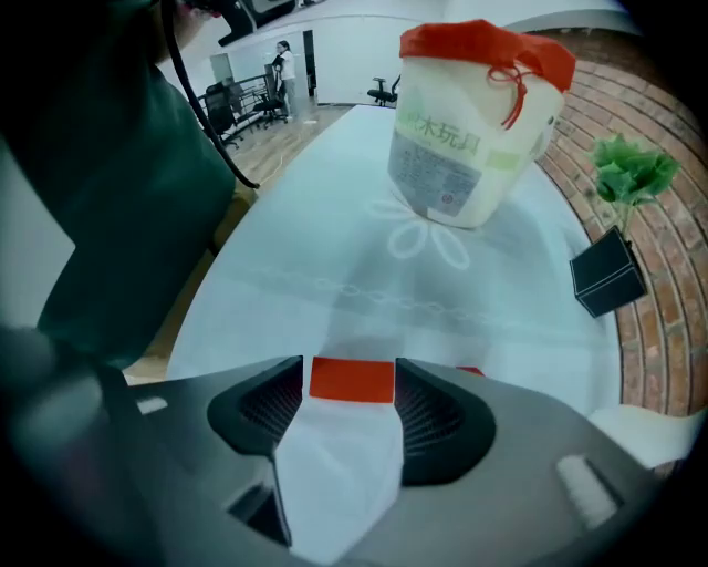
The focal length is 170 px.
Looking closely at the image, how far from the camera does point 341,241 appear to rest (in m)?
0.18

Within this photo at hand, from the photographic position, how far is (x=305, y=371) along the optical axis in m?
0.12

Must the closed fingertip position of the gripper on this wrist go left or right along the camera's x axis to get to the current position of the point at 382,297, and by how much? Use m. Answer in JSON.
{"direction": "right", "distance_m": 0.035}

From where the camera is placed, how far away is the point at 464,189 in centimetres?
14.3

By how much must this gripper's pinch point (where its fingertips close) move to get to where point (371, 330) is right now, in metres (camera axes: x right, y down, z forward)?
(0.024, -0.010, 0.033)

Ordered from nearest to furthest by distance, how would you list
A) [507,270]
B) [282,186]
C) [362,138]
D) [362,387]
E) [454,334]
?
[362,387] → [454,334] → [507,270] → [282,186] → [362,138]

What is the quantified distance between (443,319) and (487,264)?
0.328 feet

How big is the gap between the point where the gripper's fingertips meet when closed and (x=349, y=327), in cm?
3.7

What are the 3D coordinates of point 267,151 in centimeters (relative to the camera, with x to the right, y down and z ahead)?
(-105.9, -162.4, 168.0)

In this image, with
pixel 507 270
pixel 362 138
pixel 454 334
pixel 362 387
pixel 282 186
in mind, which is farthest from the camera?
pixel 362 138

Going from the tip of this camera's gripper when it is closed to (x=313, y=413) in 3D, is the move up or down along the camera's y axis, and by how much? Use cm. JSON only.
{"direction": "down", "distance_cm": 5.2}

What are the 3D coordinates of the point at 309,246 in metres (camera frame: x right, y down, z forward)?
(-0.046, -0.036, 0.177)

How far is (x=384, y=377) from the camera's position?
0.362 feet

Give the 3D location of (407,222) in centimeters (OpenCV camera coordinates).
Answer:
(6.9, -7.1, 19.4)

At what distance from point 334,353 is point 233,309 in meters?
0.11

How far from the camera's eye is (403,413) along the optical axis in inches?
3.14

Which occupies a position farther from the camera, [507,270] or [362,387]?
[507,270]

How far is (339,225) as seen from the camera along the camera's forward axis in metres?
0.19

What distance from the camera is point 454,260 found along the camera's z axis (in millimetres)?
170

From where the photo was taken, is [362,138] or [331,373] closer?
[331,373]

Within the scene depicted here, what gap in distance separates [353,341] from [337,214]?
14.8 cm

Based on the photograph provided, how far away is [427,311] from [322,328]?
9.6cm

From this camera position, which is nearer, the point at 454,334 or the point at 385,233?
the point at 454,334

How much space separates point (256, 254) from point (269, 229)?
1.43 inches

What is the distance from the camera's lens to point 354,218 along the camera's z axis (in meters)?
0.20

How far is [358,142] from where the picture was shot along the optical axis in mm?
298

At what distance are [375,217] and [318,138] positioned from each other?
284 mm
